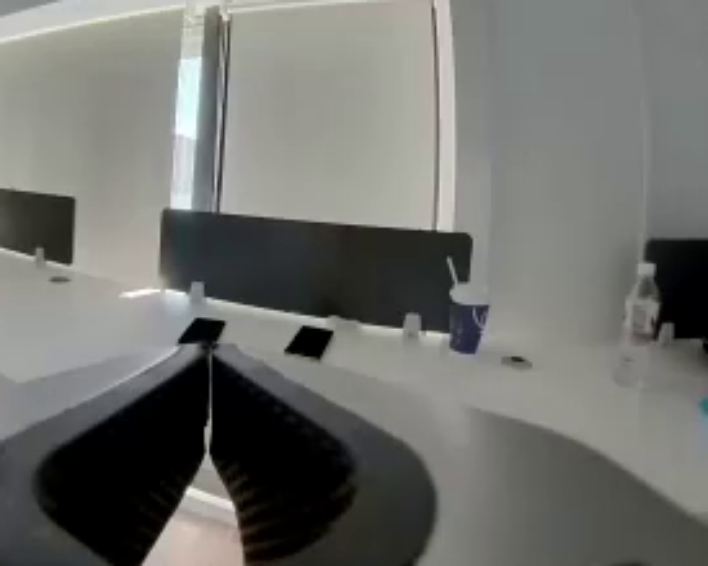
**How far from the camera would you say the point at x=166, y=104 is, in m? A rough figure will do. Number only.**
1.12

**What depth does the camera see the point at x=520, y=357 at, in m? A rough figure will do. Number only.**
0.94

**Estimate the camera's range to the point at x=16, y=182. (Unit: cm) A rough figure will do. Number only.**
123

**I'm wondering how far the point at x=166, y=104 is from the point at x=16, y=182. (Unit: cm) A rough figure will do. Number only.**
84

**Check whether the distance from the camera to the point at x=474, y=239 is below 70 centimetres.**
no

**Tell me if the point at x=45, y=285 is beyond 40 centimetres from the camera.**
yes

